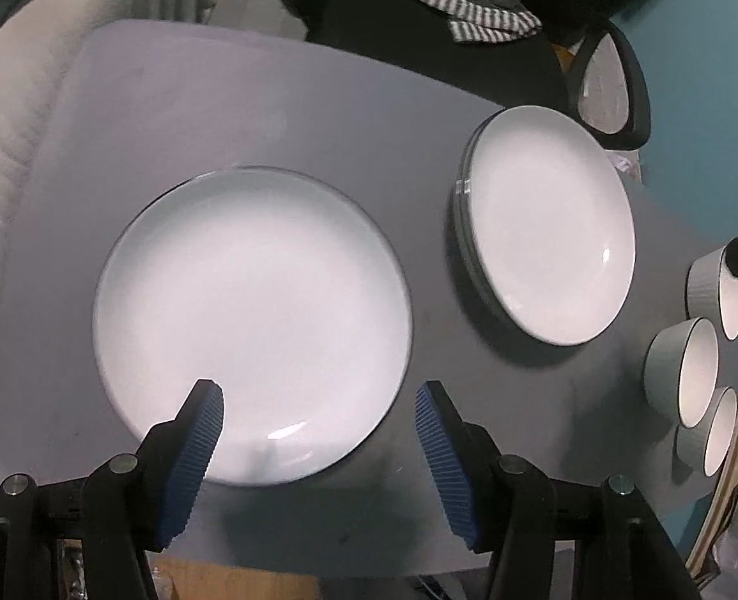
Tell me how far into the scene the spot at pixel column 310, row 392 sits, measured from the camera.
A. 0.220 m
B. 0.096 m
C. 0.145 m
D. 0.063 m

A.

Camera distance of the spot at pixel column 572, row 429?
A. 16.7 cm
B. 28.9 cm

B.

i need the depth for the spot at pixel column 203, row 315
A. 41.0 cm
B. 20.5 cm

B.

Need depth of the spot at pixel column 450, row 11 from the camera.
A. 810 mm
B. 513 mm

B.

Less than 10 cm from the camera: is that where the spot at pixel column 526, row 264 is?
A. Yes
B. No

B.

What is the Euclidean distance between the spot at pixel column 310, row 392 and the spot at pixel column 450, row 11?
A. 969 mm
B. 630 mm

B.

